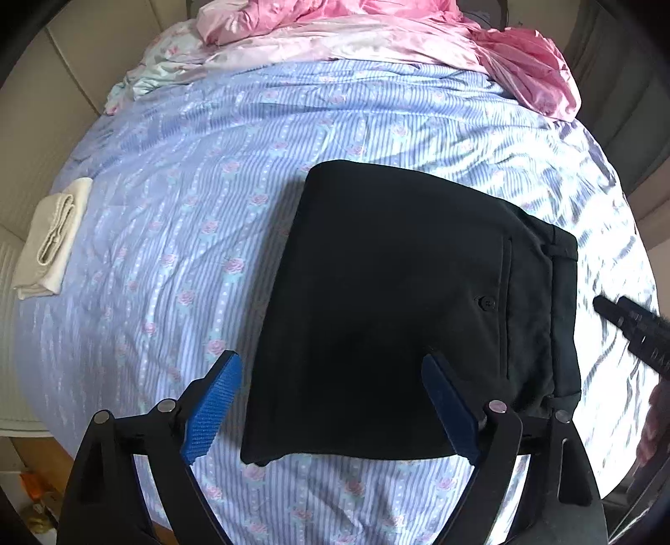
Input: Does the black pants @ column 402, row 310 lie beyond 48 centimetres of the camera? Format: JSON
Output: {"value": false}
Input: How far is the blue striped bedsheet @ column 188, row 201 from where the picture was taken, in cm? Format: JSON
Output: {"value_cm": 28.4}
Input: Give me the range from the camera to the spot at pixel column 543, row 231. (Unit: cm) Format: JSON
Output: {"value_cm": 20.1}
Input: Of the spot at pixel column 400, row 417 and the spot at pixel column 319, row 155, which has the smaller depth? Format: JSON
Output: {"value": "spot at pixel column 400, row 417"}
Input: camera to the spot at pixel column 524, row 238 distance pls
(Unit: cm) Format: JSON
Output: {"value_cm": 20.7}
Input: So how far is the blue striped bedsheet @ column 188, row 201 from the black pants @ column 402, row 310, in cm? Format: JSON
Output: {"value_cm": 28.5}
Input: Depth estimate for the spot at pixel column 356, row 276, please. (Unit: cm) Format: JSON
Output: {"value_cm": 21.6}
